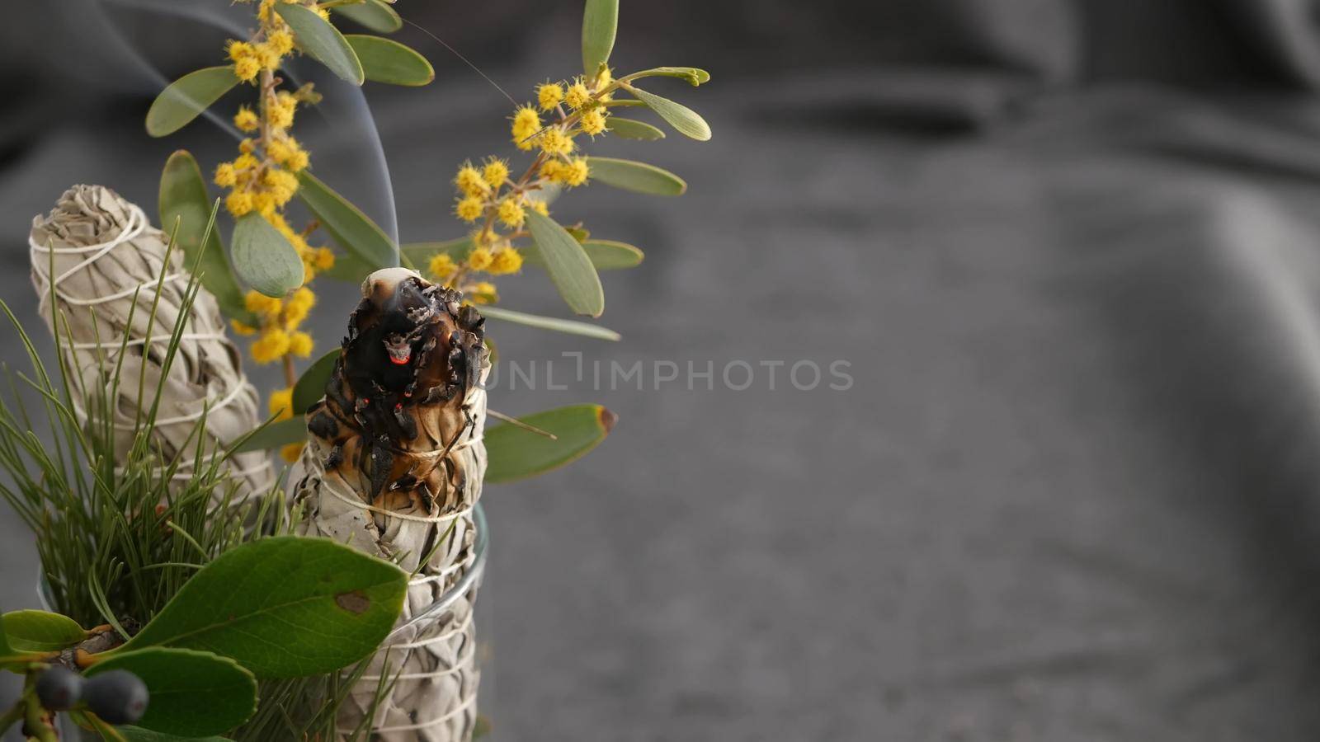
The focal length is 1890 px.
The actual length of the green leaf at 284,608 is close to 5 centimeters.
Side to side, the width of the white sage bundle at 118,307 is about 4 centimeters.
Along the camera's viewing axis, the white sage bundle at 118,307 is 41 centimeters out.
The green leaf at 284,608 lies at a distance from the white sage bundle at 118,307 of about 10 centimeters.
